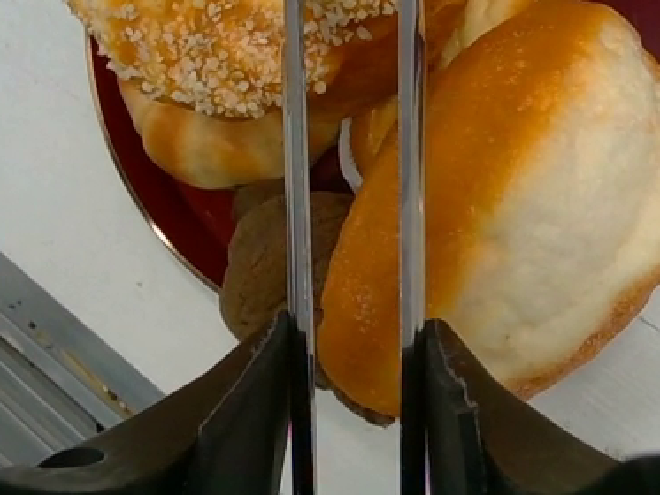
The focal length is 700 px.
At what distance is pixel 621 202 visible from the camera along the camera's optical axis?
18.5cm

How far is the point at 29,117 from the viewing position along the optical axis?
38.1cm

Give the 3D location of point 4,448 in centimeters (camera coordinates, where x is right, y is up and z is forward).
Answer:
(-17.6, -10.9, 38.8)

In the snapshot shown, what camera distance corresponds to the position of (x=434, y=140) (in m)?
0.19

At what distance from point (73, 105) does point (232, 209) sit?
126mm

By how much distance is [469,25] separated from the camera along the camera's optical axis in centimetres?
24.2

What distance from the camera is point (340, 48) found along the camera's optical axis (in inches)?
7.22

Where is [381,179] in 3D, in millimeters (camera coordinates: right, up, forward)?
(16, 20, 206)

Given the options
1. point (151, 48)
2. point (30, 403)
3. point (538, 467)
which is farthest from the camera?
point (30, 403)

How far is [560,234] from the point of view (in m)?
0.18

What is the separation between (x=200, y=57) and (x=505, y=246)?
0.10 meters

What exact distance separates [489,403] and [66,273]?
0.32 meters

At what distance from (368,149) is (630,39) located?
0.10 meters

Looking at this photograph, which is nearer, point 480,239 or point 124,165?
point 480,239

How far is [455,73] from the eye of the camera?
0.674 ft

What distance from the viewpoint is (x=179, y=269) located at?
0.34m

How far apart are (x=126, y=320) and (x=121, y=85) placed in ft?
0.38

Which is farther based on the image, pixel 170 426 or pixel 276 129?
pixel 276 129

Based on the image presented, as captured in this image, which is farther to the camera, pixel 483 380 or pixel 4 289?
pixel 4 289

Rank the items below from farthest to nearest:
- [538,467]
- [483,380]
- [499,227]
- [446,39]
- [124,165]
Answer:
[124,165] > [446,39] > [499,227] > [483,380] > [538,467]

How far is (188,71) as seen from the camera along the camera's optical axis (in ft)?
0.65

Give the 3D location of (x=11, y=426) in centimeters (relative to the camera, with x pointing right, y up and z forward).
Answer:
(-17.2, -9.8, 38.7)

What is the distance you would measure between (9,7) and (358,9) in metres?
0.29
